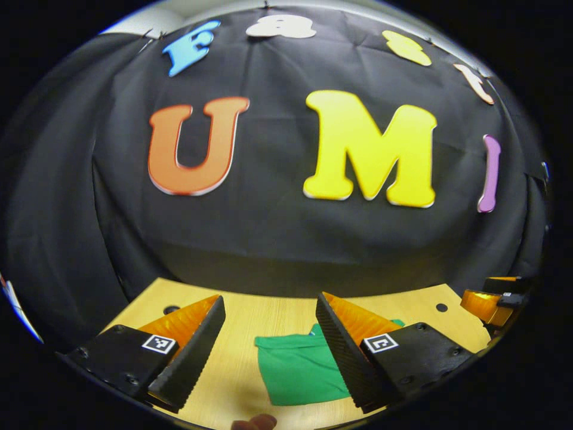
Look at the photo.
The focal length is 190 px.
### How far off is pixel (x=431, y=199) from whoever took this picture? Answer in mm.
387 millimetres

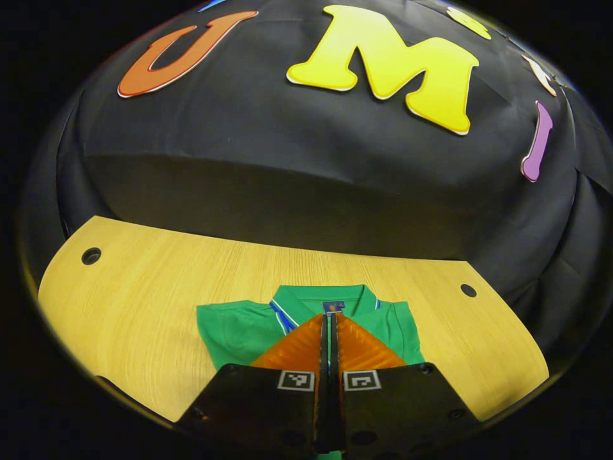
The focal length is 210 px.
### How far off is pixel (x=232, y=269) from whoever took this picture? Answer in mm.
316 millimetres

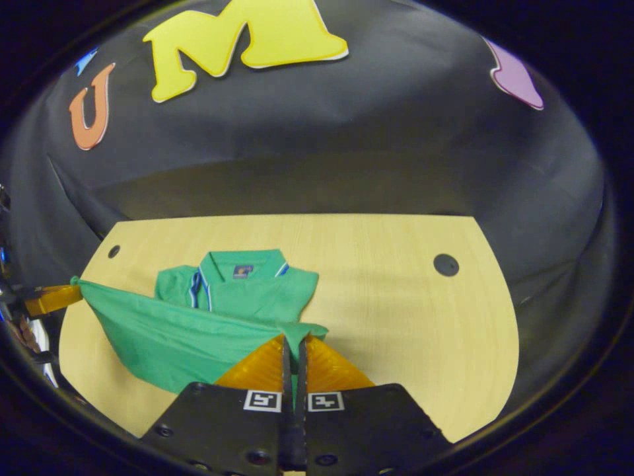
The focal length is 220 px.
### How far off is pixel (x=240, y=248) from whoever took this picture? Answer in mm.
413 millimetres

